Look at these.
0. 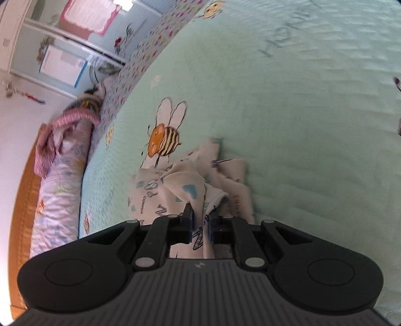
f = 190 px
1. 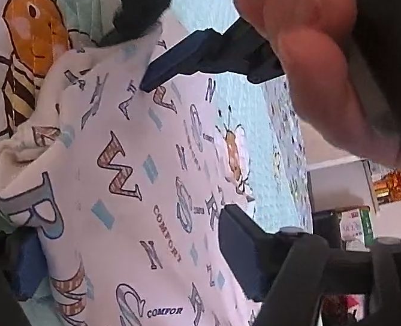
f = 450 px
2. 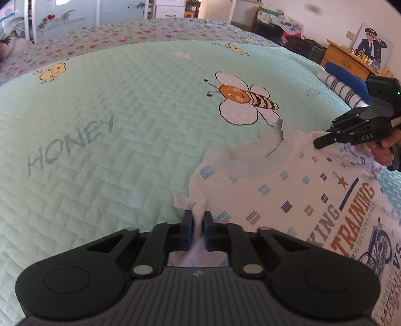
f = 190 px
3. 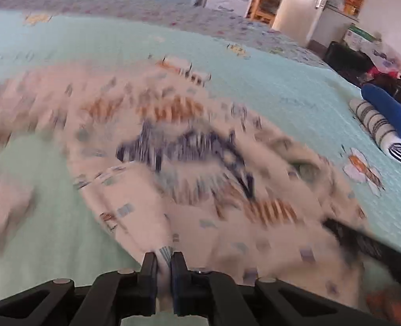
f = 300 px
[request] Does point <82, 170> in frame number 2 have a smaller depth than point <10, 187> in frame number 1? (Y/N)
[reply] N
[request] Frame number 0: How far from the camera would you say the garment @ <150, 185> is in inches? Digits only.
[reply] 8.0
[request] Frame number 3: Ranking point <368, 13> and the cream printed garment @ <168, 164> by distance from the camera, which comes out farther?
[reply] point <368, 13>
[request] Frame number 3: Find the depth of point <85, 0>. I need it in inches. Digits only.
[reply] 37.2
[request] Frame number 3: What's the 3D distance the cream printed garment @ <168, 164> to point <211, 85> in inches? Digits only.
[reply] 11.0
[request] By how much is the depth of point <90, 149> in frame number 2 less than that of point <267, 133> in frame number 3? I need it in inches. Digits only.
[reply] 7.6
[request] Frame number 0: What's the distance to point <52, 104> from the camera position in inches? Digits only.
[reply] 62.2
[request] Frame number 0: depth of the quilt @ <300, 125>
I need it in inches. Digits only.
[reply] 6.0
